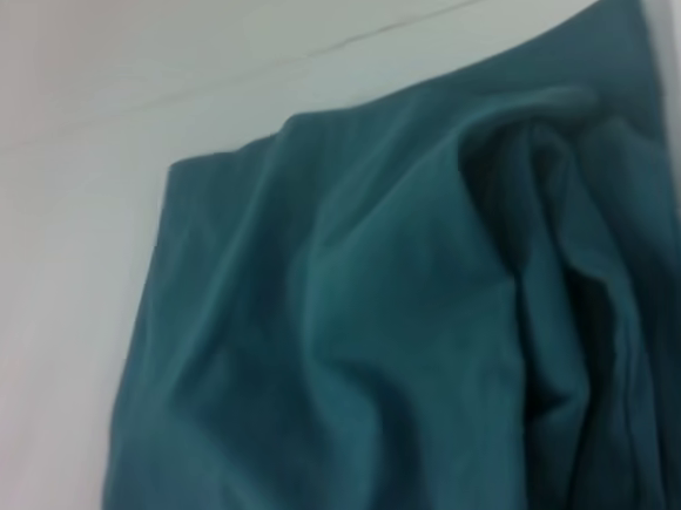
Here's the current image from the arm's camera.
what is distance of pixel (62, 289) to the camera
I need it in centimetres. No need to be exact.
Around 47 cm.
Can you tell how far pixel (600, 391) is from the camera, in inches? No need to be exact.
Around 8 in.
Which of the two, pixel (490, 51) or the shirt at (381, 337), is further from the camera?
Pixel (490, 51).
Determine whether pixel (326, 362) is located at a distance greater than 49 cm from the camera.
Nope.
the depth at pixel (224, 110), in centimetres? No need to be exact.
Around 43 cm.
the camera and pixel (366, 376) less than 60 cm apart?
Yep.
